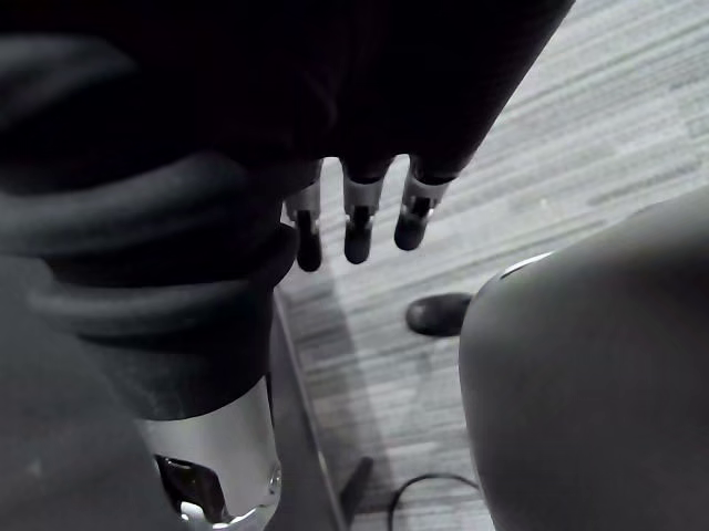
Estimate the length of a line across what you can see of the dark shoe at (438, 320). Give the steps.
True size ≈ 6.9 cm
Edges: (438, 295), (438, 336)
Size in the image = 336 - 295 = 41 px
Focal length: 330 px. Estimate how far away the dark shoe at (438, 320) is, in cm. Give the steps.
Depth = focal length * true size / size in the image = 330 * 6.9 / 41 = 55.5 cm
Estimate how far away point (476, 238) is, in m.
0.554
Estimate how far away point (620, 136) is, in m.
0.498
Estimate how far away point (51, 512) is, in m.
0.161
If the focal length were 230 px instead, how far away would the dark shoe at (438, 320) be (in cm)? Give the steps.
Depth = focal length * true size / size in the image = 230 * 6.9 / 41 = 38.7 cm
